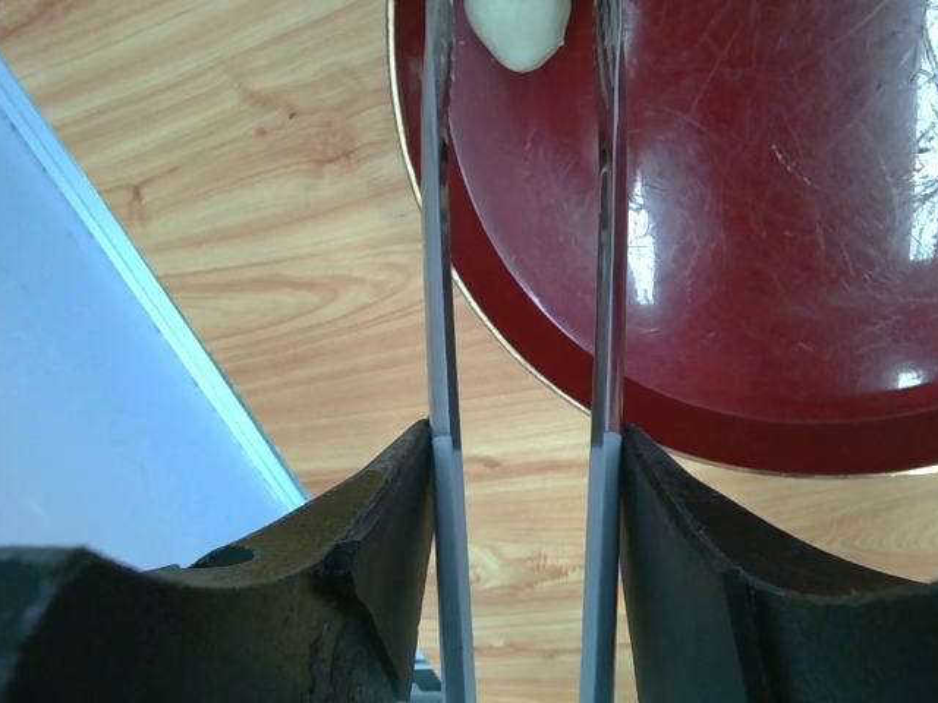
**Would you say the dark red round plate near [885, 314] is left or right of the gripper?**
Right

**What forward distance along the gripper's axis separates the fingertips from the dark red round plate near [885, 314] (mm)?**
~85 mm

